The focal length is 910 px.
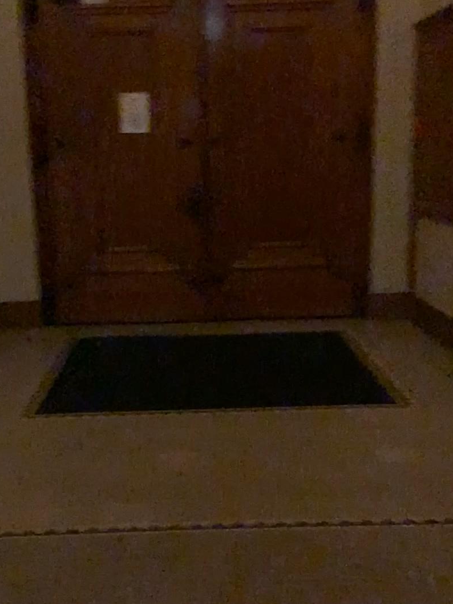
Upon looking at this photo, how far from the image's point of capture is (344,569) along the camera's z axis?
3035 mm

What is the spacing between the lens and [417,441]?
4327 mm

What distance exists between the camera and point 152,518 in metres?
3.48

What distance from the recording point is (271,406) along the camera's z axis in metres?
4.92

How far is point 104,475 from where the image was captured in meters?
3.95

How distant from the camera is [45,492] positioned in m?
3.76

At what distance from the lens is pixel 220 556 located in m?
3.14
